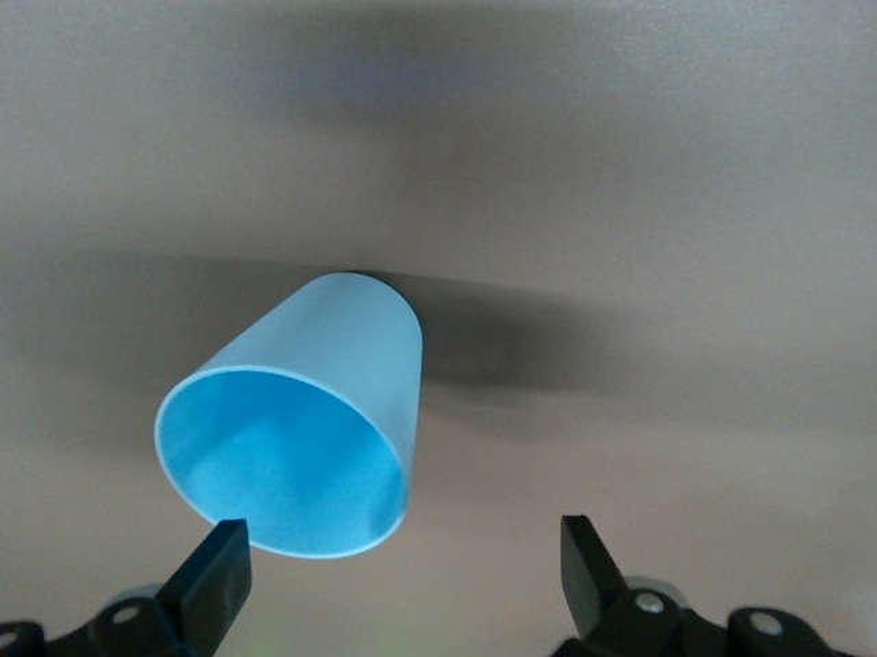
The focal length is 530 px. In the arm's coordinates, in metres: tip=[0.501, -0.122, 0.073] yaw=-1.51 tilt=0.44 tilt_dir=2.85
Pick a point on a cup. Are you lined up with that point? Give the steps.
Cup: pixel (288, 437)
Going straight down, the gripper lands at: (407, 521)
Gap right in the picture: about -0.058 m
Gap up in the picture: about -0.009 m, after correcting for the viewing angle (in raw pixels, the point is above the landing spot)
Picture right, in the arm's axes = (cos(yaw), sin(yaw)) = (cos(-1.51), sin(-1.51)) = (0.061, -0.998)
Picture up, in the arm's axes = (-sin(yaw), cos(yaw)) = (0.998, 0.061)
Move = gap right * picture right + gap up * picture up = -0.058 * (0.061, -0.998) + (-0.009) * (0.998, 0.061) = (-0.013, 0.057) m
Goal = tip + move = (0.501, -0.122) + (-0.013, 0.057) = (0.488, -0.065) m
Length of the move = sqrt((-0.013)^2 + 0.057^2) = 0.058 m
Lined up (within 0.02 m)? 0.058 >= 0.02, so no
